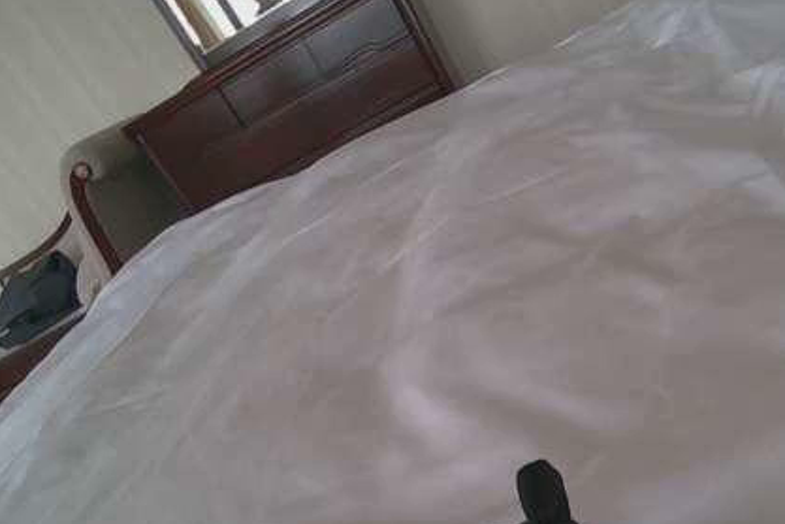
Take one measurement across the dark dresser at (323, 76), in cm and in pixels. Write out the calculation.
Real size ≈ 111.9 cm
Opposite edges: (153, 163), (423, 26)
Size in the image = √((423 − 153)² + (163 − 26)²) = 303 px
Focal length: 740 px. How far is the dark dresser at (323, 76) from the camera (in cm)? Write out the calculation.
Distance from the camera = focal length × real size / size in the image = 740 × 111.9 / 303 = 273.3 cm
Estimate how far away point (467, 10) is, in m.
2.935
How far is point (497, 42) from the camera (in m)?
2.997
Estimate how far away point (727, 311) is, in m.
0.337
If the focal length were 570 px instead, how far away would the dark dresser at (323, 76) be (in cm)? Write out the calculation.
Distance from the camera = focal length × real size / size in the image = 570 × 111.9 / 303 = 210.5 cm
